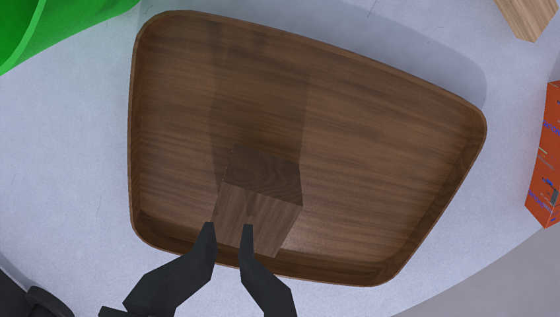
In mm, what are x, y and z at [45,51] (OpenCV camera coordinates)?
(-163, -75, 142)

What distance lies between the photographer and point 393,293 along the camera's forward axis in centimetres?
26.2

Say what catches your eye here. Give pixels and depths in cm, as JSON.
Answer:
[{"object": "tray", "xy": [304, 115], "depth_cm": 16.5}, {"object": "cube", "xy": [257, 199], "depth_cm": 14.2}]

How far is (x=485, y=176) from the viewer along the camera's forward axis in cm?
19.0

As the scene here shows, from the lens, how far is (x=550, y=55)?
0.452ft

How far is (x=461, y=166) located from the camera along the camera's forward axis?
0.567 ft

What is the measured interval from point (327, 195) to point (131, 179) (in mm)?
133

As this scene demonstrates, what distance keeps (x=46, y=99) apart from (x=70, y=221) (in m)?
0.122

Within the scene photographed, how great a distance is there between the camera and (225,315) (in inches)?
11.06

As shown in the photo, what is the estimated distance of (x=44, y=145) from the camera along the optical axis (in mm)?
178

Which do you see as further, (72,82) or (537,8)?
(72,82)

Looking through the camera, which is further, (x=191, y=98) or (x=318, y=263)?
(x=318, y=263)

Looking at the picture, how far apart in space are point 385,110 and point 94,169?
21.1cm

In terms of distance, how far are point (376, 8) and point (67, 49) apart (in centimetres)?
19.3

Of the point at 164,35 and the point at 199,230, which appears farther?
the point at 199,230

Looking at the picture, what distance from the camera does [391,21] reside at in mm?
139

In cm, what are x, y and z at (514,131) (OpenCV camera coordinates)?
(18.2, -2.1, 17.0)

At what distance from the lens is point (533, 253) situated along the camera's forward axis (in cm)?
39.8
